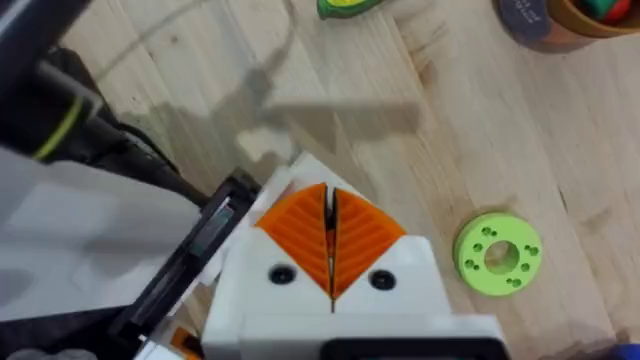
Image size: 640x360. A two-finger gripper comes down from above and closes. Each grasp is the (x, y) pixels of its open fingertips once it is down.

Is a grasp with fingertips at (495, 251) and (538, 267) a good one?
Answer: Yes

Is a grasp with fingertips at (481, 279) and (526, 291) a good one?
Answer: No

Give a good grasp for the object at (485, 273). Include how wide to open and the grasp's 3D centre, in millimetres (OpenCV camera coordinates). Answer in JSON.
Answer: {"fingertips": [[496, 249], [527, 212]], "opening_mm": 52, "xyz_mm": [202, 61, 395]}

